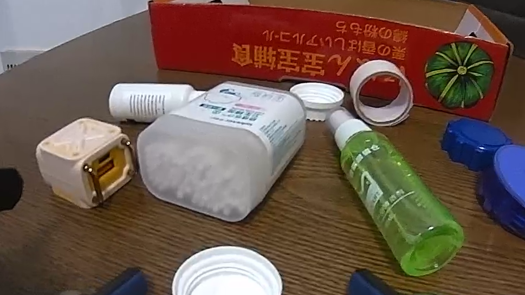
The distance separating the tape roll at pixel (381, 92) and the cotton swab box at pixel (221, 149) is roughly 0.180m.
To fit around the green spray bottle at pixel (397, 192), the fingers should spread 0.031m.
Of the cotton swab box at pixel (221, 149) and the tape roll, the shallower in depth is the cotton swab box.
